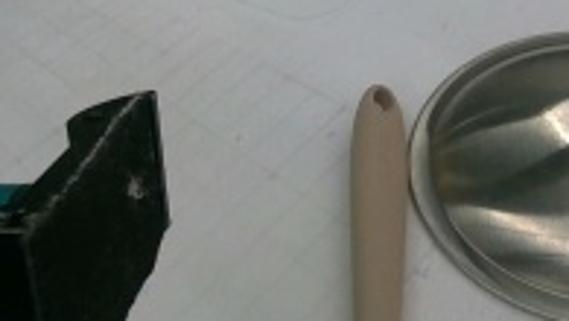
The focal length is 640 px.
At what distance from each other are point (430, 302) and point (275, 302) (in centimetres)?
5.7

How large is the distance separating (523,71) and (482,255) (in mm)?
96

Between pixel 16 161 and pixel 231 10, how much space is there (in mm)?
142

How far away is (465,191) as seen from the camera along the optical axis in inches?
9.62

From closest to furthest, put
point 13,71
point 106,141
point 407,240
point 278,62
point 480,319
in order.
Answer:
point 106,141 < point 480,319 < point 407,240 < point 278,62 < point 13,71

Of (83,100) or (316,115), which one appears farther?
(83,100)

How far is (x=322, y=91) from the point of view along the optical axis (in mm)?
306

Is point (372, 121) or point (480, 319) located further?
point (372, 121)

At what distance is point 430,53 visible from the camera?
0.999ft

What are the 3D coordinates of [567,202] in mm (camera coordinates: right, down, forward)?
(103, 15, 226)

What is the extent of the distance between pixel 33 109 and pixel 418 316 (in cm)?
23.9

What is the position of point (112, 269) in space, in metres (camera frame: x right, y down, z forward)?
(-0.021, 0.014, 0.083)

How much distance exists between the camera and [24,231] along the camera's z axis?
6.6 cm

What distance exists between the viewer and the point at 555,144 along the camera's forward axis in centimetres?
24.3

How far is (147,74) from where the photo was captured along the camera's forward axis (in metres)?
0.35

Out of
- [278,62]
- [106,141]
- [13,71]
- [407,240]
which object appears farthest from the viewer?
[13,71]

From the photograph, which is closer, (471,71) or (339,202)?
(339,202)

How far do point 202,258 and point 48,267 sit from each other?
19.5cm

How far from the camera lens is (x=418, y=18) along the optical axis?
0.33 meters

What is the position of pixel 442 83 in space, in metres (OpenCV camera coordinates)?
(0.074, -0.036, 0.289)

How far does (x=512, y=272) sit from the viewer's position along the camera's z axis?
21.9 cm

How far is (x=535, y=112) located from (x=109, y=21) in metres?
0.26

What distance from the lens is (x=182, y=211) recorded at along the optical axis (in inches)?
11.03
